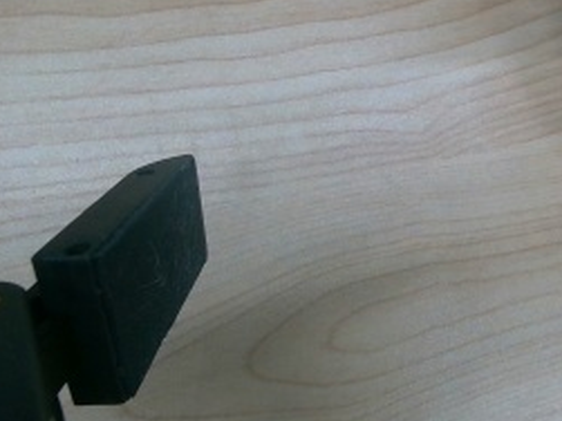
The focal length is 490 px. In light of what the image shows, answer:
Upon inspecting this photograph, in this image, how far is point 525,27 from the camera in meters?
0.169

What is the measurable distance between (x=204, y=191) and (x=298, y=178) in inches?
1.05

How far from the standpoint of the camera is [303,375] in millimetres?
127

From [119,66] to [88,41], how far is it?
0.012 meters

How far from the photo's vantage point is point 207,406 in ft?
0.404

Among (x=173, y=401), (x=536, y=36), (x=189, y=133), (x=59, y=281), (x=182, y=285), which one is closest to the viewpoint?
(x=59, y=281)

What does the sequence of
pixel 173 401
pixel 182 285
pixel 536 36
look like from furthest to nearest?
pixel 536 36 > pixel 173 401 > pixel 182 285

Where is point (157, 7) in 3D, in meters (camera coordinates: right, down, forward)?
(-0.038, -0.064, 0.159)

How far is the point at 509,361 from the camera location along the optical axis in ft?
0.427

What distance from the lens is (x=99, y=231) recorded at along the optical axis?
7.7 cm

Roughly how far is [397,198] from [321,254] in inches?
1.15

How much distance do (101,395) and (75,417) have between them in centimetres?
5.1

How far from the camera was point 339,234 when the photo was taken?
0.456 ft

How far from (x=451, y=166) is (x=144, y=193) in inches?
3.88

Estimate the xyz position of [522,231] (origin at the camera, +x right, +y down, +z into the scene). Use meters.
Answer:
(0.075, 0.007, 0.143)

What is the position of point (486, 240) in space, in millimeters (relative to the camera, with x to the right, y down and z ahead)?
(63, 9, 141)

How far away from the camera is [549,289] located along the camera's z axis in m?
0.137

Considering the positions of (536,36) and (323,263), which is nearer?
(323,263)

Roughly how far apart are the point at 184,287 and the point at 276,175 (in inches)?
2.15

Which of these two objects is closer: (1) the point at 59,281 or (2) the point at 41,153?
(1) the point at 59,281

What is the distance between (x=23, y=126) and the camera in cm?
14.3

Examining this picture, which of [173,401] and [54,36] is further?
[54,36]

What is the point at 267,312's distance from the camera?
131 mm
